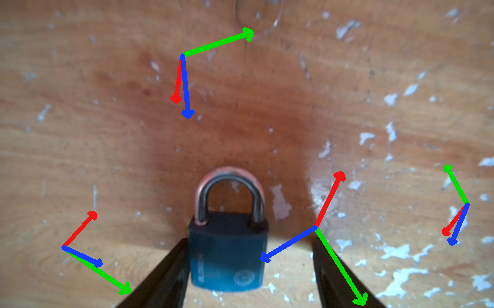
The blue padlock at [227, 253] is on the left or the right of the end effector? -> left
